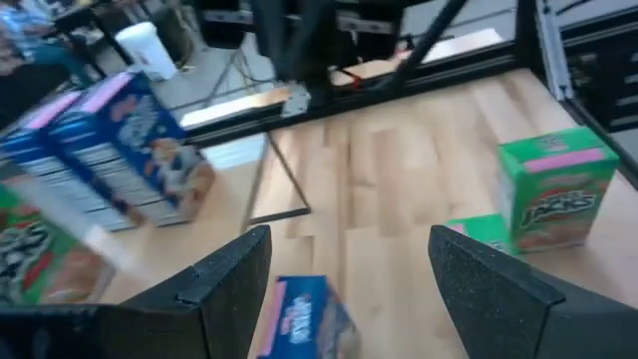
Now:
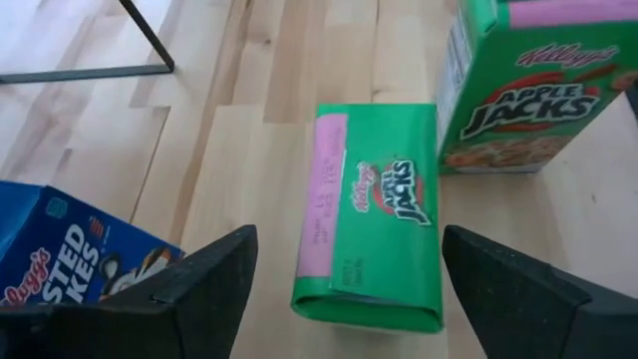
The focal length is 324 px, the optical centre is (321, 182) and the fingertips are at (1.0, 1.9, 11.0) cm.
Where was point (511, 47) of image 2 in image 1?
[533, 180]
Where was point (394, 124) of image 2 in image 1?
[478, 229]
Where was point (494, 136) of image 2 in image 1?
[541, 224]
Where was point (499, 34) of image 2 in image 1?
[525, 176]
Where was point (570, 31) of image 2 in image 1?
[560, 169]
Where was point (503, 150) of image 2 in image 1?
[551, 232]
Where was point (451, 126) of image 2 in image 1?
[512, 222]
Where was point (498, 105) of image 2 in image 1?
[537, 207]
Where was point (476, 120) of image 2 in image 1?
[526, 216]
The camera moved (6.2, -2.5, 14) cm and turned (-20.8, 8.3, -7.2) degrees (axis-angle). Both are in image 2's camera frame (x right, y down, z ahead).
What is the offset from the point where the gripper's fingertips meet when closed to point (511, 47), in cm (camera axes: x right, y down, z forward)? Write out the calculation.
Match in image 1: (533, 180)
Lens distortion: small
Without the rotation = (533, 180) rotated by (20.8, -8.3, 7.2) degrees = (486, 86)
Disparity in y = 86 - 47 = 39 px
Pixels from centre = 86 - 182 = -96 px
Depth = (focal length · move down - pixels from centre · move ahead) / disparity = (324 · (-2.5) - (-96) · 14) / 39 = (-810 - (-1344)) / 39 = 534 / 39 = 13.7 cm
Right of the camera = (x - centre x) · depth / focal length = (511 - 321) · 13.7 / 324 = 8.0 cm
Down from the camera = (y - centre y) · depth / focal length = (47 - 182) · 13.7 / 324 = -5.7 cm
Offset = (right, down, depth) - fingertips = (8.0, -5.7, 13.7) - (1.0, 1.9, 11.0) = (7.0, -7.6, 2.7) cm
Between the fingers? no
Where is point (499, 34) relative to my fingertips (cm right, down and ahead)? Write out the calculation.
Match in image 1: (525, 176)
Lens distortion: small
Without the rotation = (525, 176) rotated by (20.8, -8.3, 7.2) degrees = (480, 81)
Disparity in y = 81 - 34 = 47 px
Pixels from centre = 81 - 182 = -101 px
Depth = (focal length · move down - pixels from centre · move ahead) / disparity = (324 · (-2.5) - (-101) · 14) / 47 = (-810 - (-1414)) / 47 = 604 / 47 = 12.9 cm
Right of the camera = (x - centre x) · depth / focal length = (499 - 321) · 12.9 / 324 = 7.1 cm
Down from the camera = (y - centre y) · depth / focal length = (34 - 182) · 12.9 / 324 = -5.9 cm
Offset = (right, down, depth) - fingertips = (7.1, -5.9, 12.9) - (1.0, 1.9, 11.0) = (6.1, -7.8, 1.9) cm
Between the fingers? no
